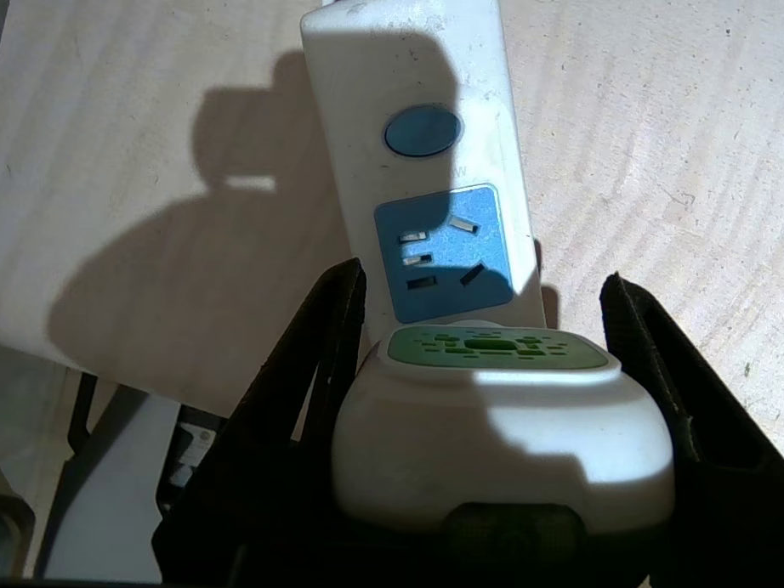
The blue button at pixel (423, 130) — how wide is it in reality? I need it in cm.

About 1.2 centimetres.

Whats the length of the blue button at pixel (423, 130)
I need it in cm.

About 1.9 centimetres.

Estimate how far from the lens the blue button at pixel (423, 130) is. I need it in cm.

About 13.7 centimetres.

